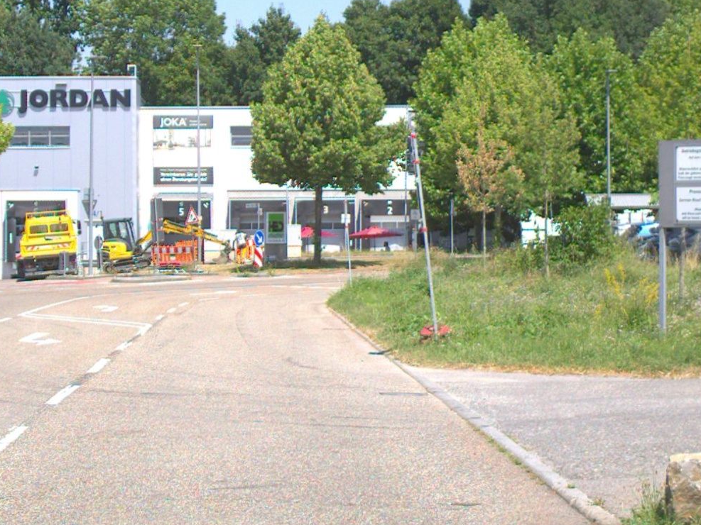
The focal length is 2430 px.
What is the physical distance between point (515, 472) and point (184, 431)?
12.7ft

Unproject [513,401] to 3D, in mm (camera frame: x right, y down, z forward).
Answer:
(1606, 1364, 24078)

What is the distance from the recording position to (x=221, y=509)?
1366 cm

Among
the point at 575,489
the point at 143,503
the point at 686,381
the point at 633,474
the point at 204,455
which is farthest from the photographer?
the point at 686,381

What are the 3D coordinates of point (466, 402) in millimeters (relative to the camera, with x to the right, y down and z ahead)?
(1137, 1356, 23817)

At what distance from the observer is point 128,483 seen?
50.2ft

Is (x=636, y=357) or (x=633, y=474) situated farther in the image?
(x=636, y=357)

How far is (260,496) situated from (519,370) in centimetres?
1423

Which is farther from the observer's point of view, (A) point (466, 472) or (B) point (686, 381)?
(B) point (686, 381)

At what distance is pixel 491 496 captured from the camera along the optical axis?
49.3 feet

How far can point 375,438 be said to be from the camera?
19426 millimetres

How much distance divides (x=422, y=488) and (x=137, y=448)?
10.8 feet

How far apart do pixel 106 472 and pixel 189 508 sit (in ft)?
7.56

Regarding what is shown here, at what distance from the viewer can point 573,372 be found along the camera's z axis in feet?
91.2

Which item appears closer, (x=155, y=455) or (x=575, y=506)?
(x=575, y=506)

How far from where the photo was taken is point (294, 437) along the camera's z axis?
63.4ft

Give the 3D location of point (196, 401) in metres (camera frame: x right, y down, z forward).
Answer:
(-1.49, 1.34, 23.49)

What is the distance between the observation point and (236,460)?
56.3 ft

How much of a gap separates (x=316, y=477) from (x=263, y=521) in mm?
2715

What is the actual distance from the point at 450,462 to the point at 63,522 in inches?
190

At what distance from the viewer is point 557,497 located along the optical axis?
49.0ft

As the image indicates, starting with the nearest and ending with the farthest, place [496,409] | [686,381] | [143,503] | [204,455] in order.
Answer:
[143,503] → [204,455] → [496,409] → [686,381]

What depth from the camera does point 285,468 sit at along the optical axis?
16574 millimetres
